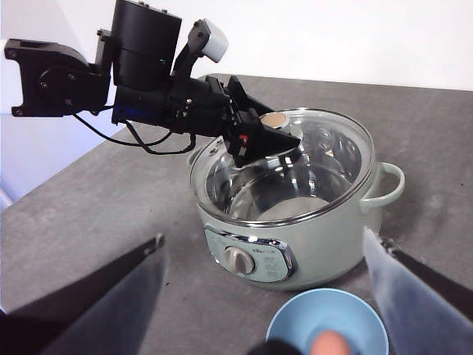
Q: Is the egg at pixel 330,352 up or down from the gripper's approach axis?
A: down
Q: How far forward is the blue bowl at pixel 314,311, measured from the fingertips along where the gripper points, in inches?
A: 8.4
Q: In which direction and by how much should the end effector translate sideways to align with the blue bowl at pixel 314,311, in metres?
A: right 0.051
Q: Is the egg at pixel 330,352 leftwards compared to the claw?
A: No
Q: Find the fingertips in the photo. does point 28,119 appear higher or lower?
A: Higher
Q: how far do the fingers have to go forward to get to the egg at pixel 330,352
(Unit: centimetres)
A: 16.3
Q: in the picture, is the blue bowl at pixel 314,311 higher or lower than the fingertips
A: Lower
